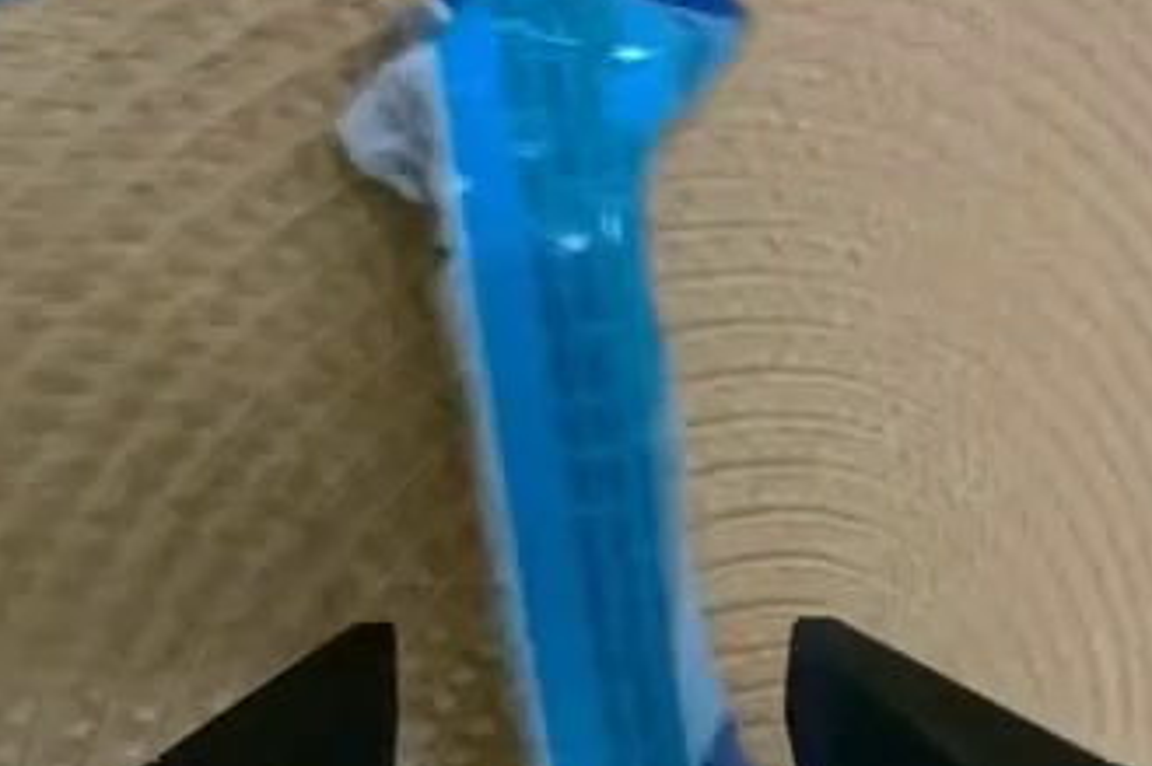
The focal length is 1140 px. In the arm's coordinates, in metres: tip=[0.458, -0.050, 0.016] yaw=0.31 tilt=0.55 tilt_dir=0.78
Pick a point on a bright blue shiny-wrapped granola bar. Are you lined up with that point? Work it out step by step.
Bright blue shiny-wrapped granola bar: at (590, 442)
Going straight down, the gripper lands at: (603, 678)
Offset right in the picture ≈ -0.008 m
Offset up in the picture ≈ 0.025 m
Picture right, in the arm's axes = (cos(yaw), sin(yaw)) = (cos(0.31), sin(0.31)) = (0.952, 0.305)
Picture up, in the arm's axes = (-sin(yaw), cos(yaw)) = (-0.305, 0.952)
Move = offset right × picture right + offset up × picture up = -0.008 × (0.952, 0.305) + 0.025 × (-0.305, 0.952) = (-0.015, 0.021) m
New position = tip + move = (0.458, -0.050) + (-0.015, 0.021) = (0.443, -0.029) m
Length of the move = √((-0.015)² + 0.021²) = 0.026 m
Lined up (within 0.02 m)? 0.026 ≥ 0.02, so no
